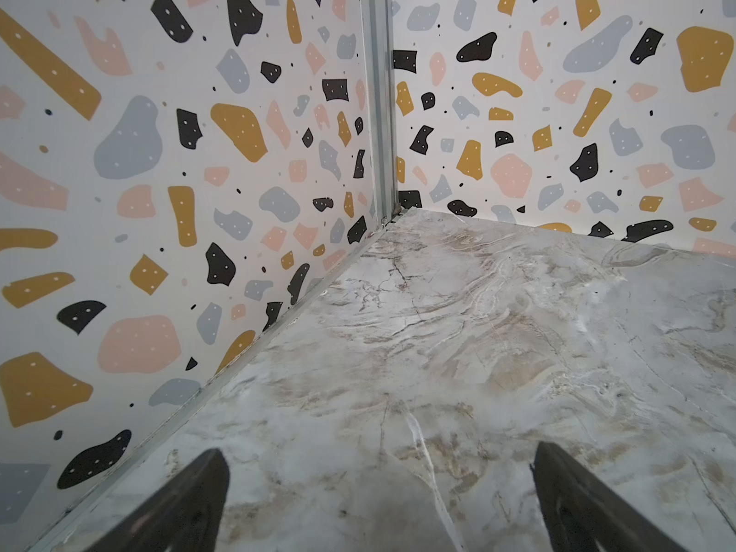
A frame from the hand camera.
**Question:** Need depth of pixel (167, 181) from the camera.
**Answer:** Around 0.268 metres.

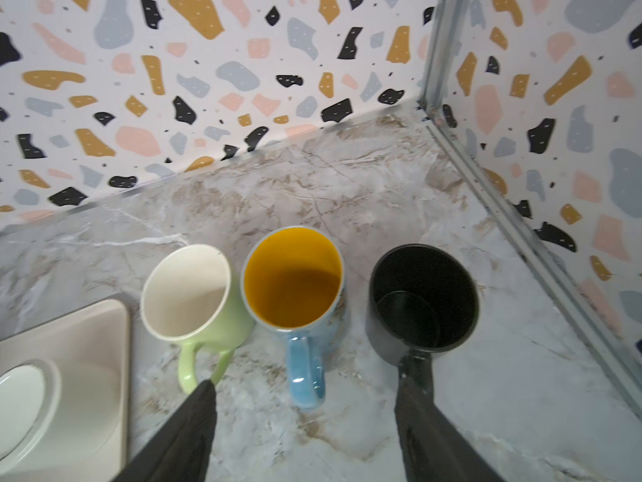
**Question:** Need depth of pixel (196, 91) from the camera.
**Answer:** Around 0.382 metres.

